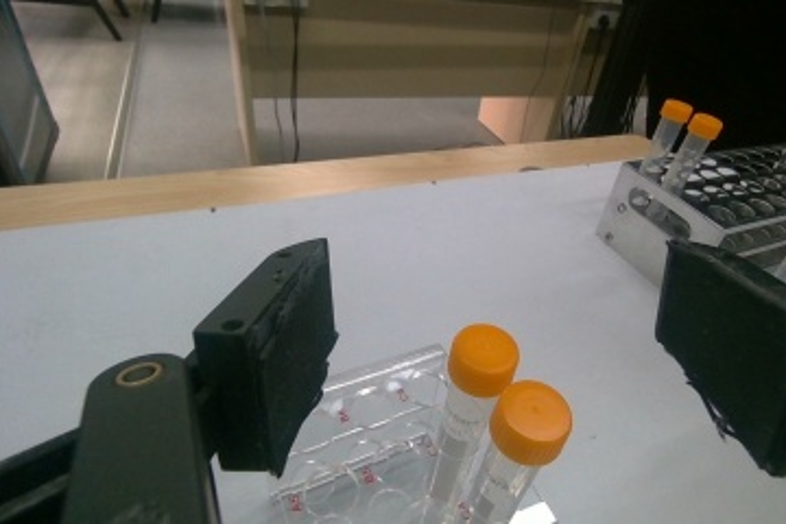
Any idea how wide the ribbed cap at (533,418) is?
0.020 m.
